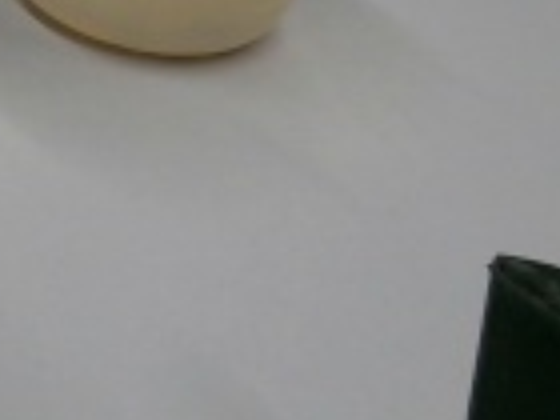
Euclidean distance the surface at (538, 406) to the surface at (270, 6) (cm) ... 22
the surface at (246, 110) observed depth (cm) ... 28
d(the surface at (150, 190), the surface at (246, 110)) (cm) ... 6
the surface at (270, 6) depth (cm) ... 29
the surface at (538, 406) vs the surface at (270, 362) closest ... surface at (538, 406)
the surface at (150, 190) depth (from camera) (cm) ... 23
